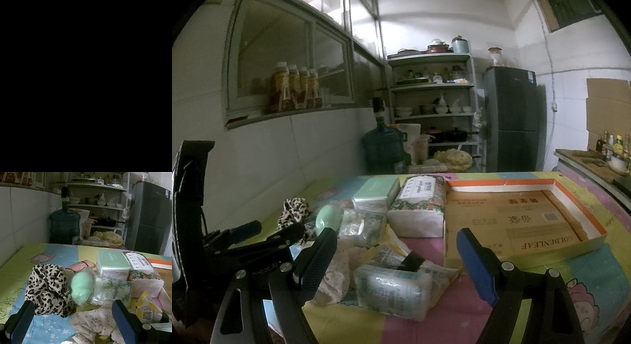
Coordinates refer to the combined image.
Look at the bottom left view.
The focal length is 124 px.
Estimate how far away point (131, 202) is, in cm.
188.3
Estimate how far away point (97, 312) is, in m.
0.158
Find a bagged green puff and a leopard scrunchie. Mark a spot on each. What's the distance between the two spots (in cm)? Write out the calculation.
Bagged green puff: at (82, 288), depth ≈ 20.3 cm
Leopard scrunchie: at (48, 289), depth ≈ 19.3 cm
Difference across the image ≈ 5.5 cm
Depth difference = 20.3 - 19.3 = 1.0 cm
Straight-line distance = √(difference across the image² + depth difference²) = √(5.5² + 1.0²) = 5.6 cm
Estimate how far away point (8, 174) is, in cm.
29.1
